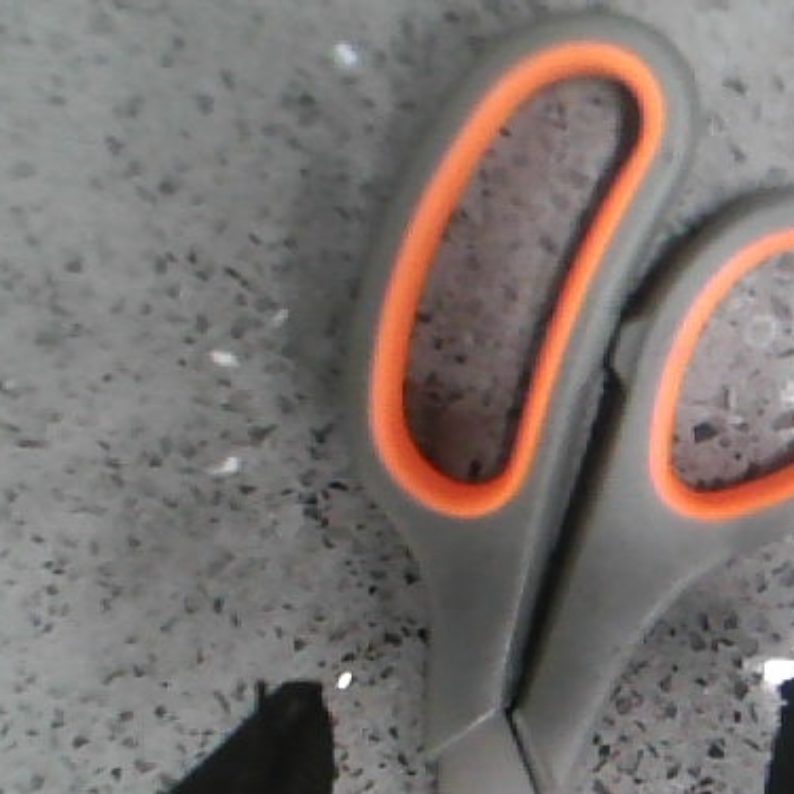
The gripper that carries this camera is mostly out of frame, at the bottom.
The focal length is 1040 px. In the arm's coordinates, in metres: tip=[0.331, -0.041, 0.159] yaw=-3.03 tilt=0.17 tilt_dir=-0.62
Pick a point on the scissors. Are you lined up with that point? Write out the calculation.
Scissors: at (549, 560)
Spot straight below the gripper: (579, 633)
Error right in the picture: about -0.005 m
Error up in the picture: about 0.010 m
Picture right, in the arm's axes = (cos(yaw), sin(yaw)) = (cos(-3.03), sin(-3.03)) = (-0.994, -0.111)
Picture up, in the arm's axes = (-sin(yaw), cos(yaw)) = (0.111, -0.994)
Move = error right * picture right + error up * picture up = -0.005 * (-0.994, -0.111) + 0.010 * (0.111, -0.994) = (0.006, -0.009) m
Goal = tip + move = (0.331, -0.041) + (0.006, -0.009) = (0.337, -0.050) m
Distance to move = sqrt(0.006^2 + (-0.009)^2) = 0.011 m
Lined up (within 0.02 m)? 0.011 < 0.02, so yes
